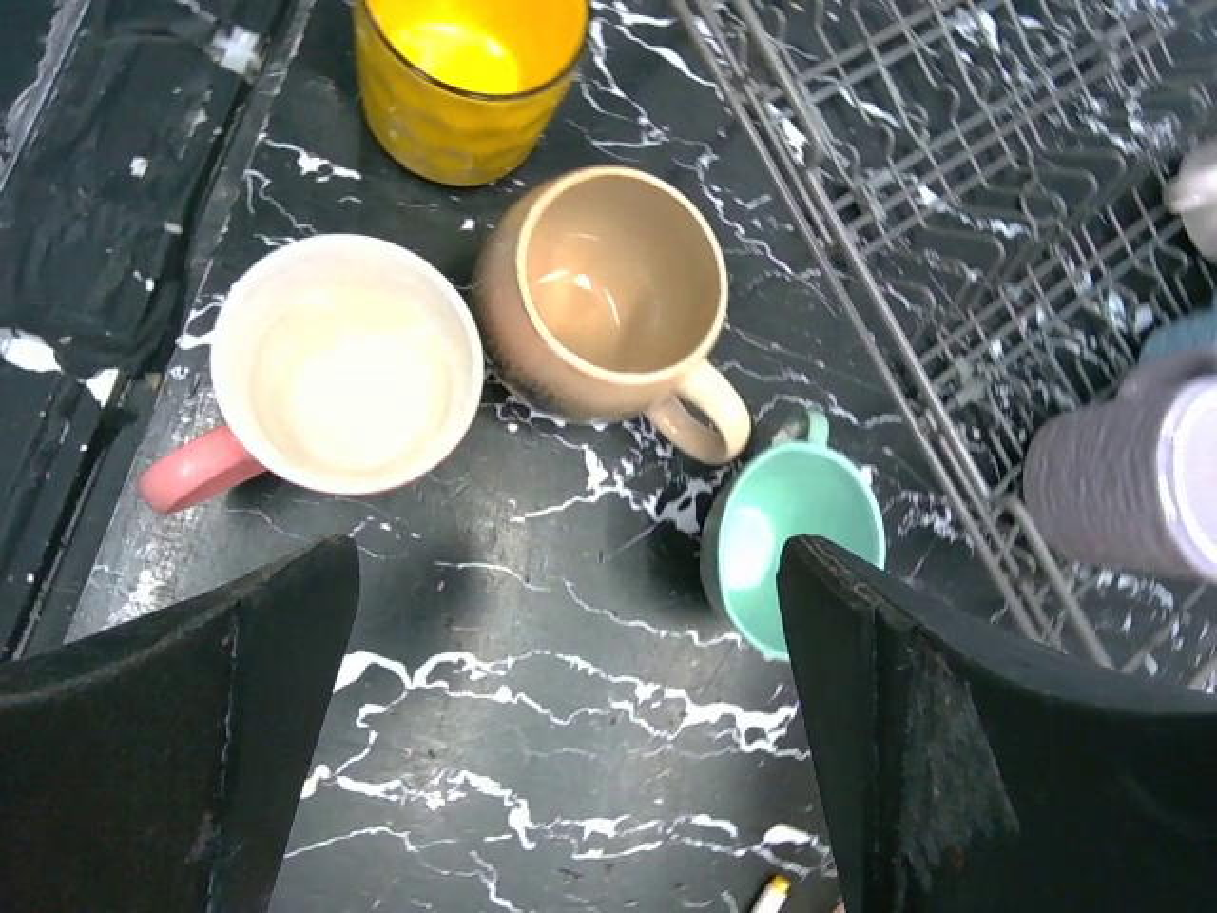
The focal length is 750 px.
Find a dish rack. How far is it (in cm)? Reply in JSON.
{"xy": [970, 156], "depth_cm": 44.8}
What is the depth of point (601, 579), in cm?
36.1
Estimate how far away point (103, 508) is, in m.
0.30
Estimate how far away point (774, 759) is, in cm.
38.2
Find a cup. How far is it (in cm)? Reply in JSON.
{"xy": [348, 369], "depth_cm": 26.4}
